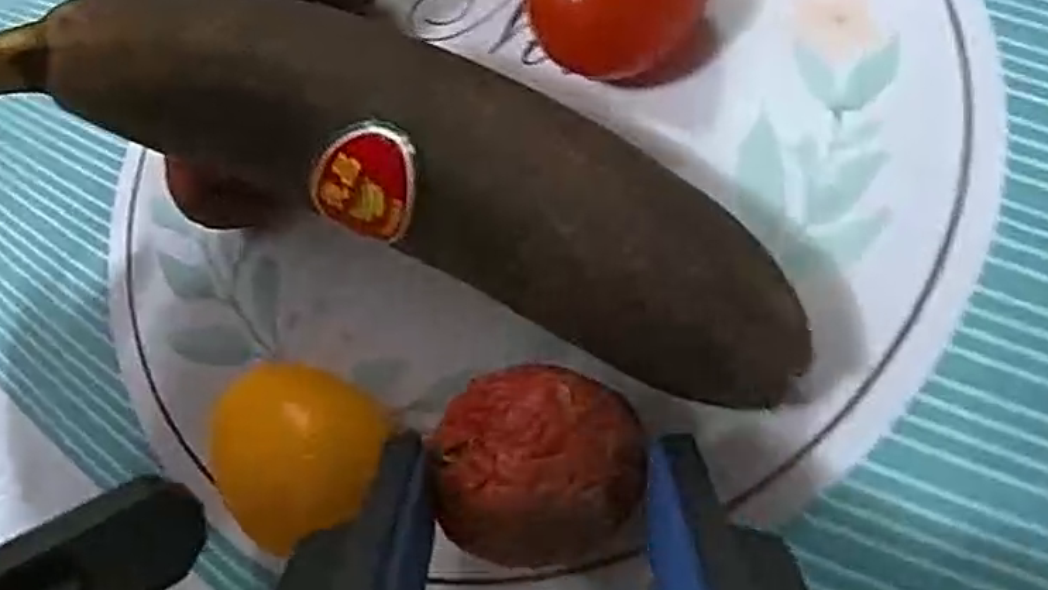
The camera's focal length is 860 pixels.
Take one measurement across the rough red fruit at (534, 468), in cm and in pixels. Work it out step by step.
True span ≈ 3.0 cm
Edge pixels: (527, 568), (542, 363)
Span in pixels = sqrt((542 - 527)^2 + (568 - 363)^2) = 206 px
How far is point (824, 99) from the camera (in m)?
0.15
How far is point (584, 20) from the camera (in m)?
0.15
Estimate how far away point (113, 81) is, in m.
0.13
